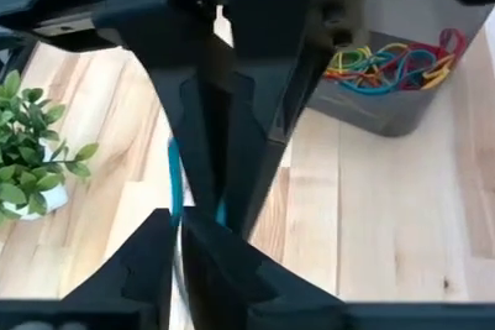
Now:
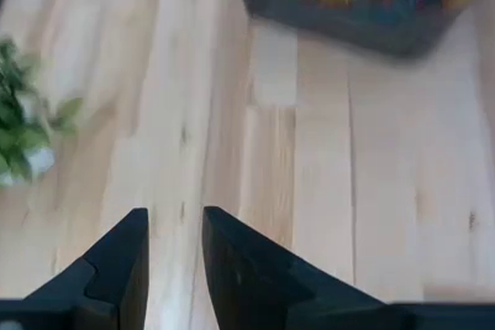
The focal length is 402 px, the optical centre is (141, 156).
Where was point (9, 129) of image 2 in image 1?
[30, 167]
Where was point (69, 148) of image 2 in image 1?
[82, 190]
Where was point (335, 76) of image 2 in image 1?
[327, 142]
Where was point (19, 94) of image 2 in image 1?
[41, 137]
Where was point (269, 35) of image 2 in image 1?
hidden
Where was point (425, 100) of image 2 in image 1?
[407, 171]
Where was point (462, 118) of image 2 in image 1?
[439, 189]
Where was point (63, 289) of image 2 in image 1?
on the gripper
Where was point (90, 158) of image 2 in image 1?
[100, 200]
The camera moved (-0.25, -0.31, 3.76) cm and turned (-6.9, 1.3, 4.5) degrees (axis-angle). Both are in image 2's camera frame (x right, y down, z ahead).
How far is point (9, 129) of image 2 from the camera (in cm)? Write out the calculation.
In image 1: (30, 167)
Lens distortion: small
Corrected for the turn = (30, 167) rotated by (6.9, -1.3, -4.5) degrees = (19, 128)
Shift in x = 19 - 9 = 10 px
Pixels from centre = 19 - 141 = -122 px
Depth = (focal length * move right - pixels from centre * move ahead) / shift = (402 * (-0.25) - (-122) * 3.76) / 10 = (-100.5 - (-458.72)) / 10 = 358.22 / 10 = 35.8 cm
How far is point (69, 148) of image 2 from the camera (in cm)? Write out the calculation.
In image 1: (82, 190)
Lens distortion: small
Corrected for the turn = (82, 190) rotated by (6.9, -1.3, -4.5) degrees = (74, 146)
Shift in x = 74 - 69 = 5 px, too small to triangulate
Depth by eye: about 43.7 cm
